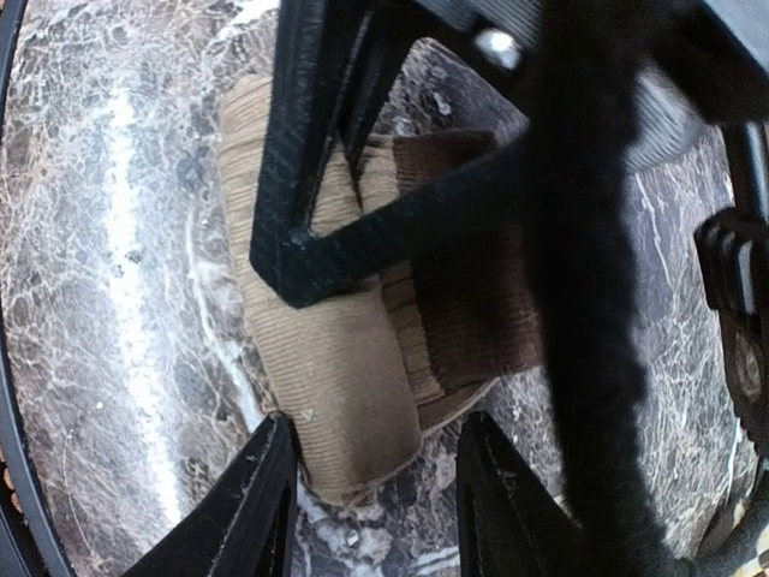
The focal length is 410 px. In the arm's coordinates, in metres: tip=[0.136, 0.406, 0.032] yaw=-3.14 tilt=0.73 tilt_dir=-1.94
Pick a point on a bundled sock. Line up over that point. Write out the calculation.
Bundled sock: at (325, 349)
Going straight down, the gripper lands at: (375, 495)
Offset right in the picture: about -0.014 m
Offset up in the picture: about 0.036 m
Picture right, in the arm's axes = (cos(yaw), sin(yaw)) = (cos(-3.14), sin(-3.14)) = (-1.000, -0.002)
Picture up, in the arm's axes = (-sin(yaw), cos(yaw)) = (0.002, -1.000)
Move = offset right * picture right + offset up * picture up = -0.014 * (-1.000, -0.002) + 0.036 * (0.002, -1.000) = (0.014, -0.036) m
New position = tip + move = (0.136, 0.406) + (0.014, -0.036) = (0.150, 0.370) m
Distance to move = sqrt(0.014^2 + (-0.036)^2) = 0.039 m
Already lined up (within 0.02 m)? 0.039 >= 0.02, so no
